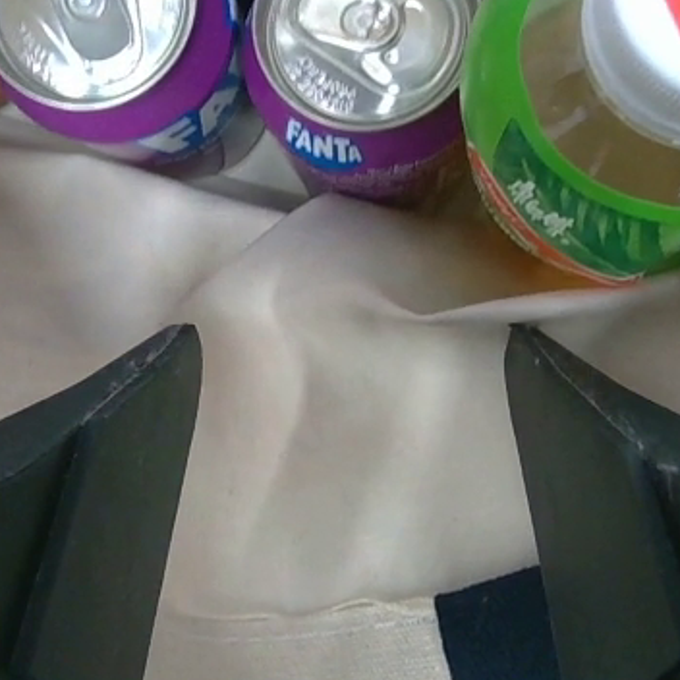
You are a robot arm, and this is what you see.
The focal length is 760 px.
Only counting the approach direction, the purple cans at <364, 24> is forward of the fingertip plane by 7.1 cm.
